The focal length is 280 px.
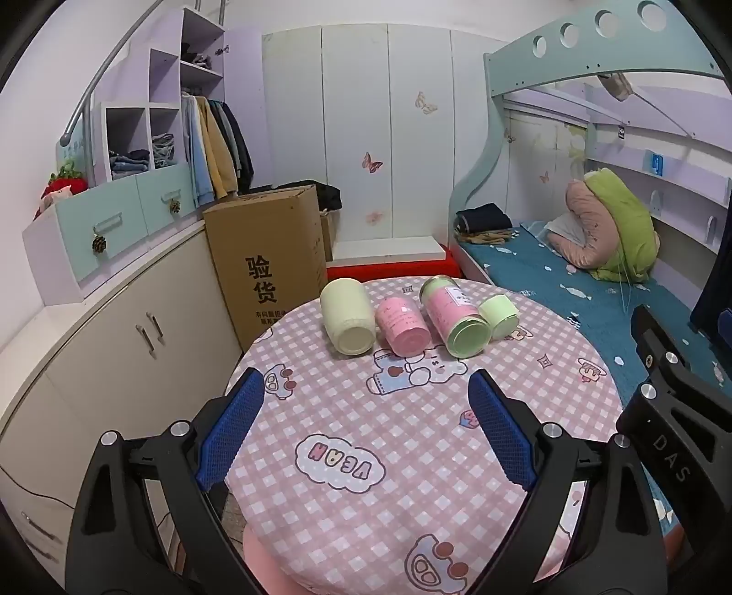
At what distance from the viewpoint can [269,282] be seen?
114.2 centimetres

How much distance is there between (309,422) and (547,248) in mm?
1707

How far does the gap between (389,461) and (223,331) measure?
44.73 inches

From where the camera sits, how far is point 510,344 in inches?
15.20

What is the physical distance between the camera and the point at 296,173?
1.571m

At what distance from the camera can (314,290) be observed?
3.873ft

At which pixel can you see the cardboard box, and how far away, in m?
[270, 261], 1.093 m

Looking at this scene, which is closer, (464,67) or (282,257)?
(282,257)

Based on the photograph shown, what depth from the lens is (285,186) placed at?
1.518 m

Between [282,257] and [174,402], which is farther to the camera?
[282,257]

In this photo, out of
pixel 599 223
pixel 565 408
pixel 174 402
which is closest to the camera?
pixel 565 408

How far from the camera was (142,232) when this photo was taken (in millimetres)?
740

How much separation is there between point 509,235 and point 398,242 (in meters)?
0.696

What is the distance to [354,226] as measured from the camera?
5.788ft

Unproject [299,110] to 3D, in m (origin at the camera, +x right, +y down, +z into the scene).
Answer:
(-0.401, -1.098, 1.378)

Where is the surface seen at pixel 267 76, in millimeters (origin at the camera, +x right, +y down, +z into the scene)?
(-600, -1321, 1244)

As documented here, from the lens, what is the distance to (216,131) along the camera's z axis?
1043mm

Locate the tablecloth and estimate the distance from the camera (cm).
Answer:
[341,462], 25.0 cm

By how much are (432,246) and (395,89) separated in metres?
0.991
